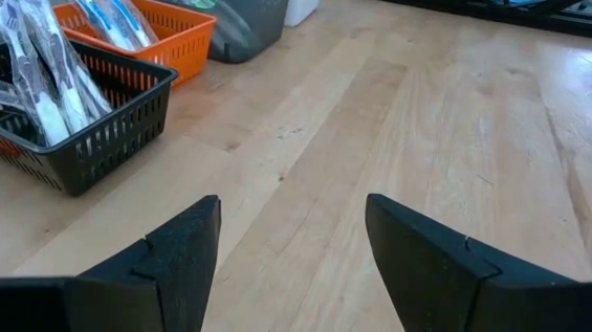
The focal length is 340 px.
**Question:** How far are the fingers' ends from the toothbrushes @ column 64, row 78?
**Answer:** The toothbrushes @ column 64, row 78 is located 22.7cm from the end effector's fingertips.

